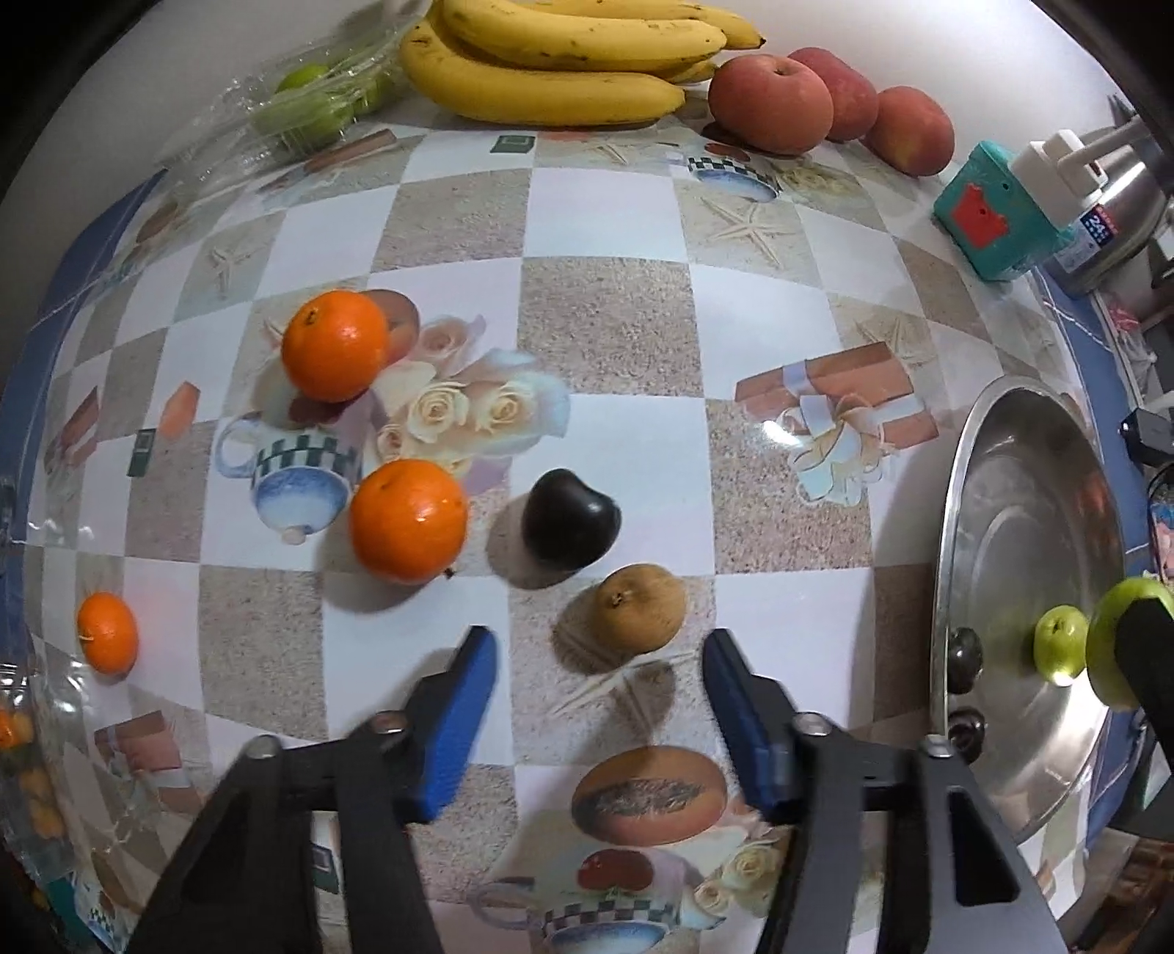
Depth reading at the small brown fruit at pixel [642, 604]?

0.12m

